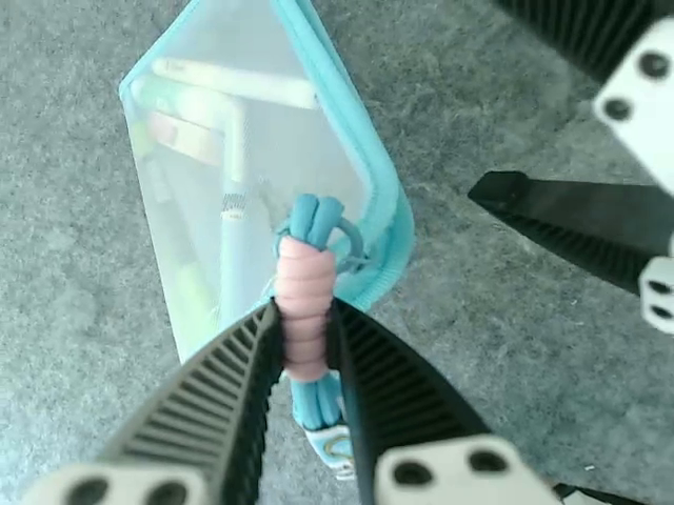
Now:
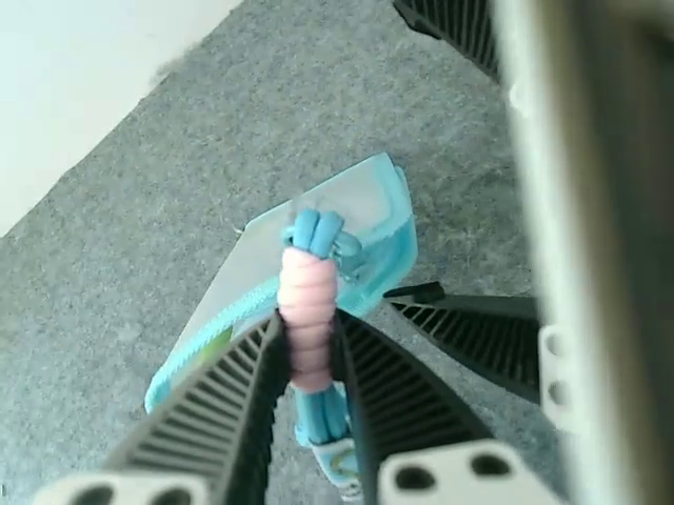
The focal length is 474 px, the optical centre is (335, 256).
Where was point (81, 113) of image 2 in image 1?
out of view
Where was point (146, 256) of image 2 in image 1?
[65, 139]
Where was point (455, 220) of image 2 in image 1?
[466, 89]
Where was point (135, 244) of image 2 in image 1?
[46, 124]
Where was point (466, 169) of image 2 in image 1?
[483, 17]
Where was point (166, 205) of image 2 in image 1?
[79, 69]
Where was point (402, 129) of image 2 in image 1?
out of view
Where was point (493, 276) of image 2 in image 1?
[511, 163]
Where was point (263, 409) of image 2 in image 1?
on the gripper
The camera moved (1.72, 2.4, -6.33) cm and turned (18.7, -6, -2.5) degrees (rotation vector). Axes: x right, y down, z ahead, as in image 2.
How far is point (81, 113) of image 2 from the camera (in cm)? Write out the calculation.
Same point in image 1: out of view, so can't triangulate
Depth by eye ≈ 45.9 cm
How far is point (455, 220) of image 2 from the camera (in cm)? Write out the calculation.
Same point in image 1: (466, 89)
Lens distortion: small
Corrected for the turn = (466, 89) rotated by (-18.7, 6, 2.5) degrees = (516, 254)
Shift in x = 516 - 455 = 61 px
Pixels from centre = 516 - 335 = 181 px
Depth = (focal length × move right - pixels from centre × move ahead) / shift = (474 × 1.72 - 181 × (-6.33)) / 61 = (815.28 - (-1145.73)) / 61 = 1961.01 / 61 = 32.1 cm
